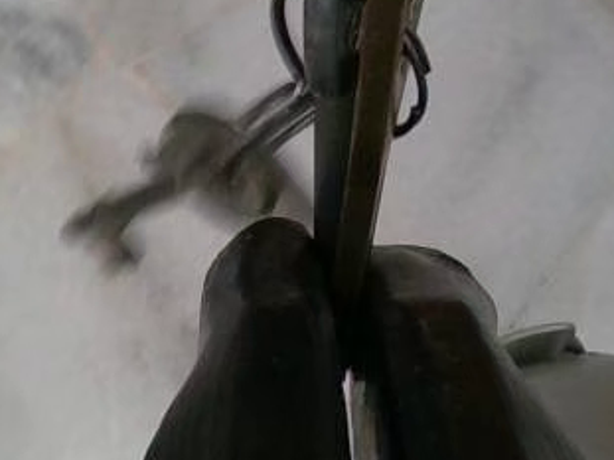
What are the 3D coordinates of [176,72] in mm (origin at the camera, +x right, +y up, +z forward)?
(-110, 131, 665)

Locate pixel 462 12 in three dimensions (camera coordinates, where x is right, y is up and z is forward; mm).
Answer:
(126, 176, 653)

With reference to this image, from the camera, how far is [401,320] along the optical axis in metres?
0.075

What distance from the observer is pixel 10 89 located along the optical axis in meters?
0.676

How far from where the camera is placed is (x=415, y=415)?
6.6 cm

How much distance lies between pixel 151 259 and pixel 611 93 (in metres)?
0.396

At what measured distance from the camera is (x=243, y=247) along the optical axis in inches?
3.40

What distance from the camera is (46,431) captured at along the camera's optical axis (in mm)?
671

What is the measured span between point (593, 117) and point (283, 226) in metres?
0.609

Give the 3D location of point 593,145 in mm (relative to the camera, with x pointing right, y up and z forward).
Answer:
(227, 67, 646)

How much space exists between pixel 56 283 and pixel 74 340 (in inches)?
2.00

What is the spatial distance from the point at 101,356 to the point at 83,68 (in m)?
0.244

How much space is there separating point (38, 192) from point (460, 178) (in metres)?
0.353

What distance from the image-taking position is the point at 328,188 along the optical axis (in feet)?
0.277

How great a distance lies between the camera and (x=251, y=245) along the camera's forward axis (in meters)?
0.086

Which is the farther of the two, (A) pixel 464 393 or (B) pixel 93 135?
(B) pixel 93 135

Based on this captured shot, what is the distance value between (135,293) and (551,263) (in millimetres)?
340

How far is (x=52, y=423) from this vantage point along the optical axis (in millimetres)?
671

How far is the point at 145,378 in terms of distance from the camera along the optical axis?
0.665 m
